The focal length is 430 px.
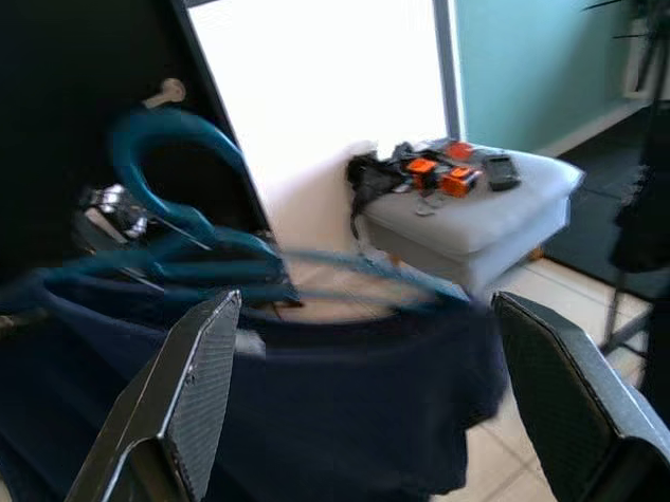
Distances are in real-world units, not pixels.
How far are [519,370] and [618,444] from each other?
1.27 inches

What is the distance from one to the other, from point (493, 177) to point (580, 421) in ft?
3.961

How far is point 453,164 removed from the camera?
4.378 ft

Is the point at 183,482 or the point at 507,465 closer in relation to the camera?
the point at 183,482

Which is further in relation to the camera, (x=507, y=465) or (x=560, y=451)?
(x=507, y=465)

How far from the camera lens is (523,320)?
0.311 ft

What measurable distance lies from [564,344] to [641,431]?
1.9 cm

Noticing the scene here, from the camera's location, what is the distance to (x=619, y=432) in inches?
2.57

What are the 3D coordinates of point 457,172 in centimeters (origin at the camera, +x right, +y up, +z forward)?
(34.1, 21.9, 119.5)

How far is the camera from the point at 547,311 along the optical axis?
0.319 feet

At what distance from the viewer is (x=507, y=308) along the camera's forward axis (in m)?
0.103

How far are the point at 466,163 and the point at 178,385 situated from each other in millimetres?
1349

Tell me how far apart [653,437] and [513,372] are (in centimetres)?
3.8

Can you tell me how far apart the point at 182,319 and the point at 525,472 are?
1.052 metres

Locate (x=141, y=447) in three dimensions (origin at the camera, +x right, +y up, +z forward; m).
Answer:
(-0.029, -0.029, 0.064)

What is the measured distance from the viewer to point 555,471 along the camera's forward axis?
0.267 feet

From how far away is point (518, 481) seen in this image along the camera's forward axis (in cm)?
92.1

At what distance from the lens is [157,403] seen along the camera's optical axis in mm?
70

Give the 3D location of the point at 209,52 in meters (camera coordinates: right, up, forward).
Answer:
(-0.332, 0.523, 1.114)

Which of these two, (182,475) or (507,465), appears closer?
(182,475)

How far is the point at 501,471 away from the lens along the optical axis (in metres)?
0.941
